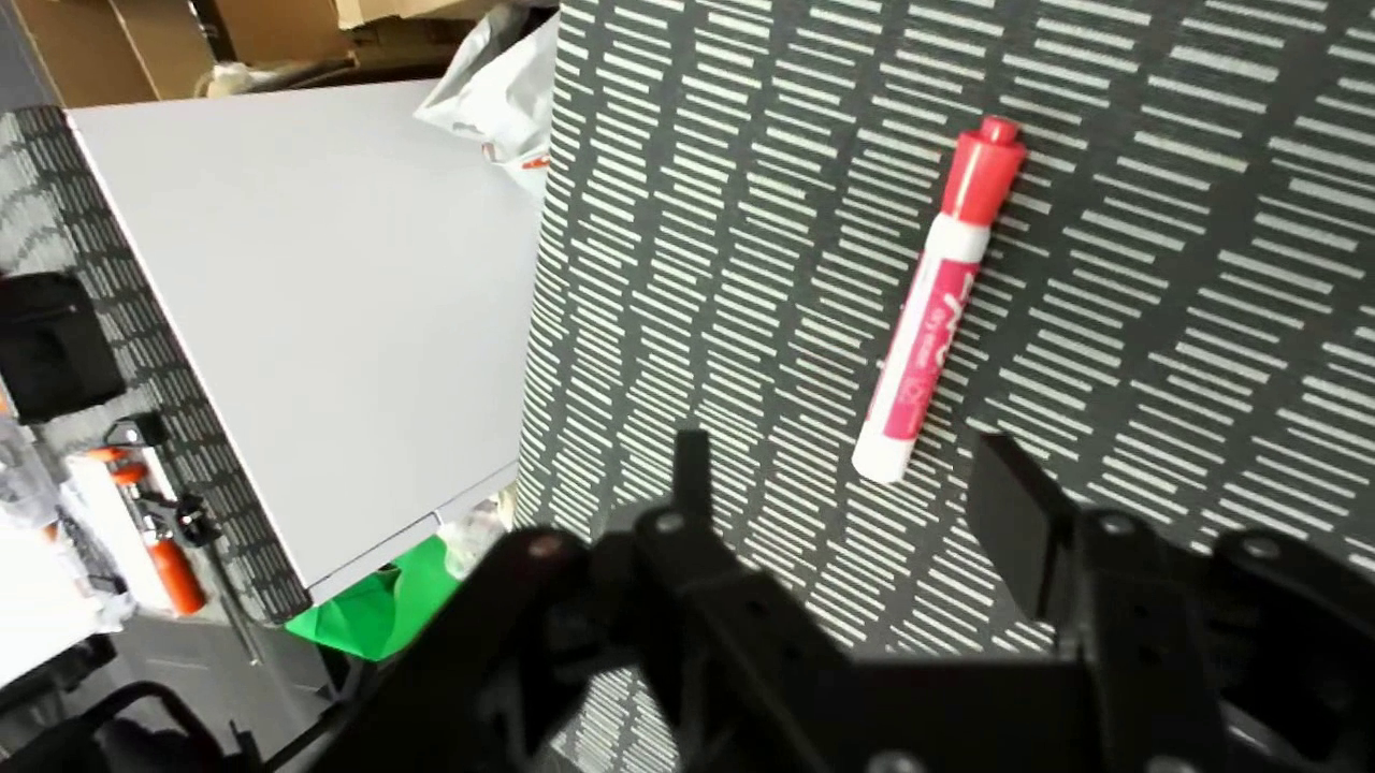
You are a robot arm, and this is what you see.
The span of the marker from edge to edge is 1.7 cm.
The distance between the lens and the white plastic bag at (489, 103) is 72.3 cm.
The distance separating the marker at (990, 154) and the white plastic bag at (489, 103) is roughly 60.6 cm.
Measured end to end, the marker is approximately 12.3 cm.
